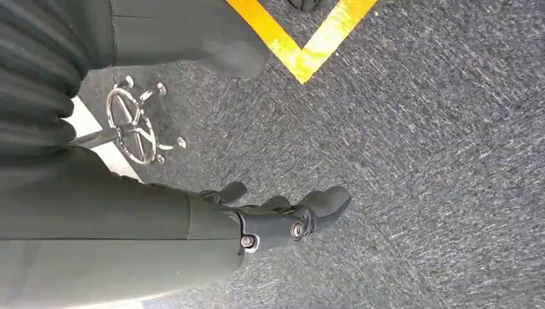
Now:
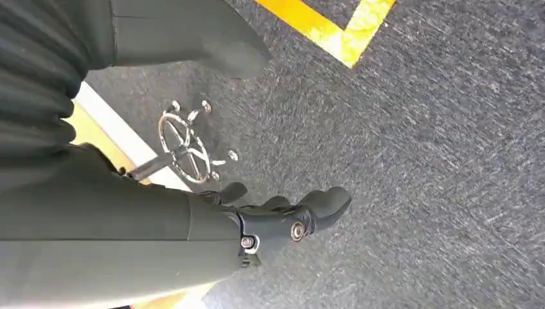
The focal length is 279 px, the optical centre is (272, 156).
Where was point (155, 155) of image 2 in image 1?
[100, 129]
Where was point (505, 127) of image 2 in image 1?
[414, 161]
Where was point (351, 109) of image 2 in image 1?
[297, 121]
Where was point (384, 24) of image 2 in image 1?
[335, 53]
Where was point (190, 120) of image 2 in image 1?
[142, 99]
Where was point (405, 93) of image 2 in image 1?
[344, 117]
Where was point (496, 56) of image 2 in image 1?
[416, 102]
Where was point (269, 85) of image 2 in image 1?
[227, 83]
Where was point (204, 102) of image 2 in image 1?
[159, 85]
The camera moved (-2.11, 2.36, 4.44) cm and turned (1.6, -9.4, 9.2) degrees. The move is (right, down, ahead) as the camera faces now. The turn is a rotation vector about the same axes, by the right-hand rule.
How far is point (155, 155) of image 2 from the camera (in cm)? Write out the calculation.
Match in image 1: (100, 129)
Lens distortion: small
Corrected for the turn = (100, 129) rotated by (-1.6, 9.4, -9.2) degrees = (157, 161)
Shift in y = 161 - 155 = 6 px, too small to triangulate
Depth: about 156.4 cm
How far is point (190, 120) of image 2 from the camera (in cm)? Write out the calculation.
Match in image 1: (142, 99)
Lens distortion: small
Corrected for the turn = (142, 99) rotated by (-1.6, 9.4, -9.2) degrees = (188, 127)
Shift in y = 127 - 120 = 7 px, too small to triangulate
Depth: about 106.2 cm
